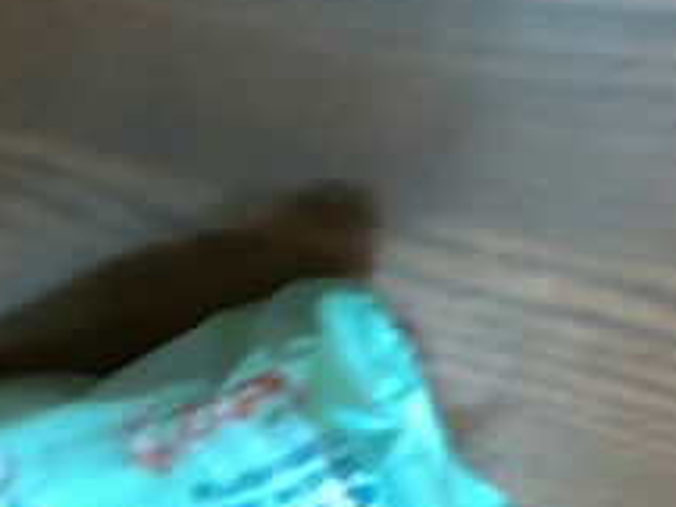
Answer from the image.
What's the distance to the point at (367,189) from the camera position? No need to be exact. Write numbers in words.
Twenty-two centimetres
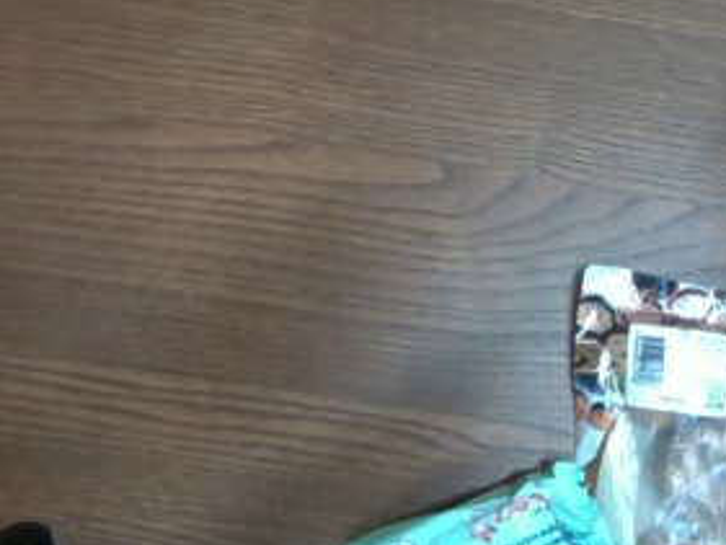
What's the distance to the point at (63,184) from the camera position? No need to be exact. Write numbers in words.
Forty-four centimetres
